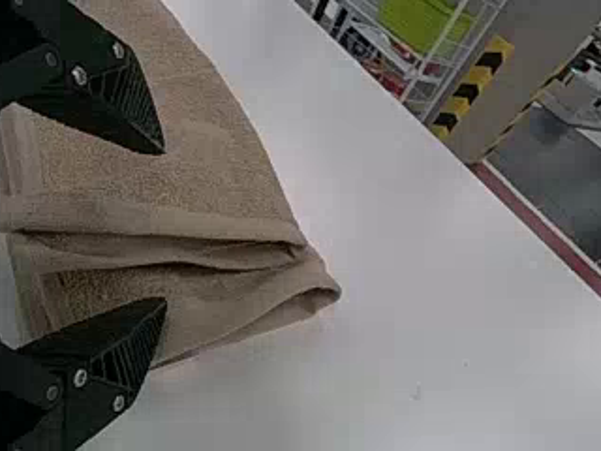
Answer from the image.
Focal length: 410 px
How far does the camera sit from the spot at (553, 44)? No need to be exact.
Roughly 88 inches
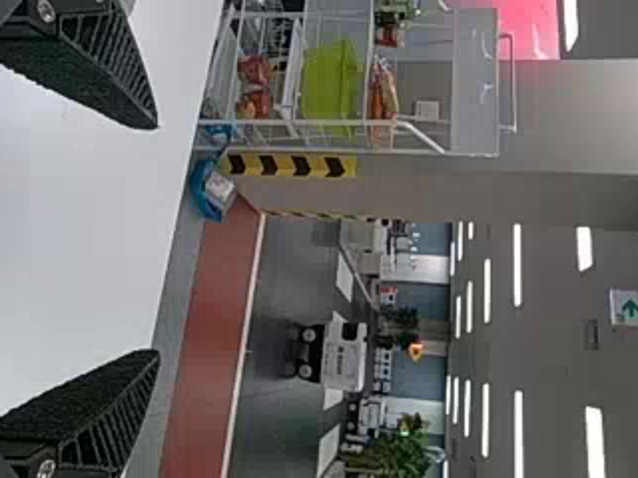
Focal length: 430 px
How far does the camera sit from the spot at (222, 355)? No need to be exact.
Roughly 112 inches
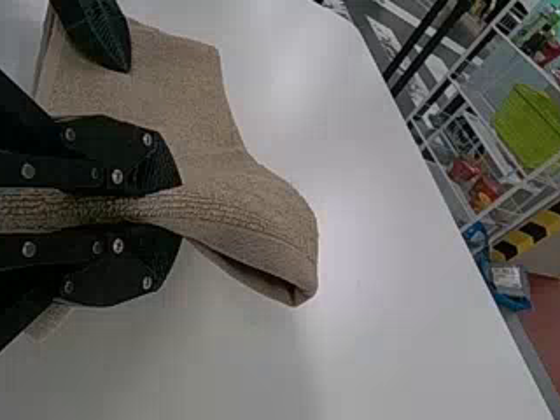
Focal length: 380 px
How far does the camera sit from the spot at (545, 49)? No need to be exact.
Roughly 60 inches
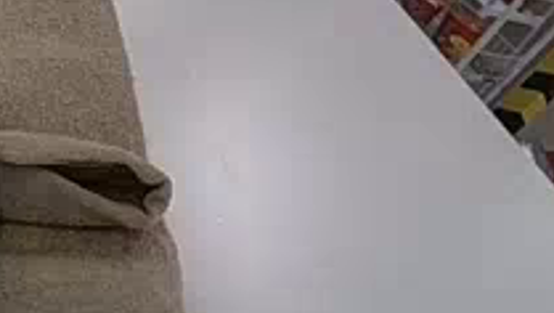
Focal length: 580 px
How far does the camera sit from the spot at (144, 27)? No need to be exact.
Roughly 14 inches
